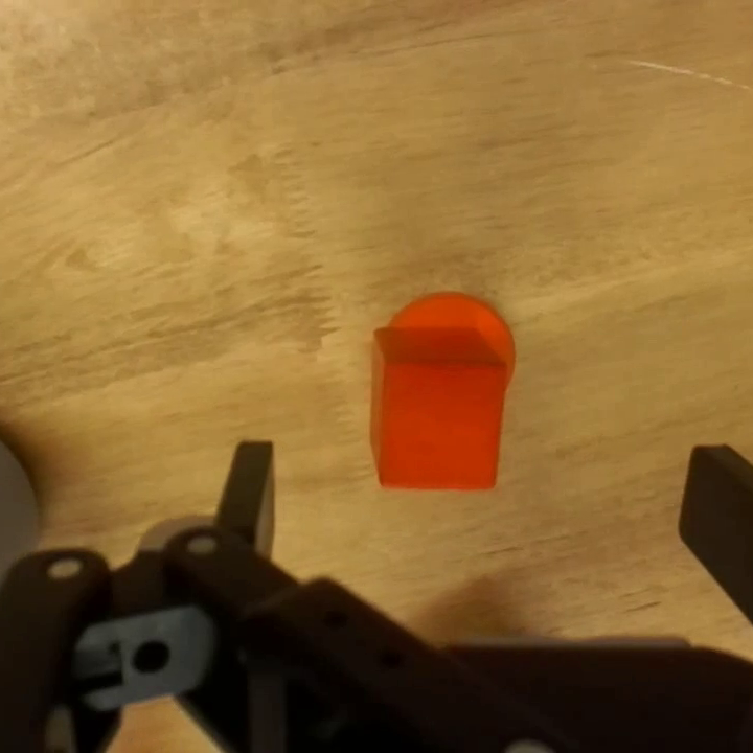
Q: the red block, width
(in cm)
A: Somewhere near 3.0 centimetres.
Q: Compute the depth of the orange disc in camera coordinates. (in cm)
A: 20.7 centimetres.
Q: How far into the scene is the red block, counting from the camera (cm)?
A: I'd estimate 17.8 centimetres.
